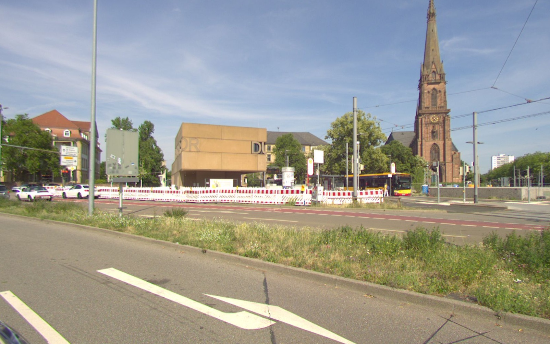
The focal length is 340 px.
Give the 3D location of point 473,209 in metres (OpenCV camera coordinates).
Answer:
(13.15, 2.43, 22.11)

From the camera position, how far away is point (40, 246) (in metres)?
8.32

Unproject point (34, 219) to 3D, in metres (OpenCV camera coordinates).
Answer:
(-9.56, 1.84, 14.07)

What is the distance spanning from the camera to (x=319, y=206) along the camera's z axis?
66.2ft

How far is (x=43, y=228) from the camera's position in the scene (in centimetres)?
1171

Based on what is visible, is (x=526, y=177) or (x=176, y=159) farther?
(x=176, y=159)

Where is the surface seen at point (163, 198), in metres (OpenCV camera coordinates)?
(-9.99, 2.32, 31.11)

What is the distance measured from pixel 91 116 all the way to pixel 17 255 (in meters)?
8.06

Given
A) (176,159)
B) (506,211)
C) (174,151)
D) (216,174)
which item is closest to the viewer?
(506,211)

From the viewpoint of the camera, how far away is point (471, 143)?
26.4 metres

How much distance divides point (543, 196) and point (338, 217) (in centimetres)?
3425

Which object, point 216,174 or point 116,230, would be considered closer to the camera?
point 116,230

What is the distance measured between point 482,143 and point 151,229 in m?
26.5

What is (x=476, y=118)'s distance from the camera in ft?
87.5

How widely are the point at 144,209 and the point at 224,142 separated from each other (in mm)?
15355

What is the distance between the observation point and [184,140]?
35562mm

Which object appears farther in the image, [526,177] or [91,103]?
[526,177]

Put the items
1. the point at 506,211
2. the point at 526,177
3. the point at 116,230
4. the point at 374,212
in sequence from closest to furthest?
the point at 116,230, the point at 374,212, the point at 506,211, the point at 526,177

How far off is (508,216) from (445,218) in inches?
182

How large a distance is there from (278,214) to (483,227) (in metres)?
8.83

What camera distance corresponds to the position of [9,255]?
7361 millimetres

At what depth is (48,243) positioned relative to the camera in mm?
8666

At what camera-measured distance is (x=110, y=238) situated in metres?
9.28
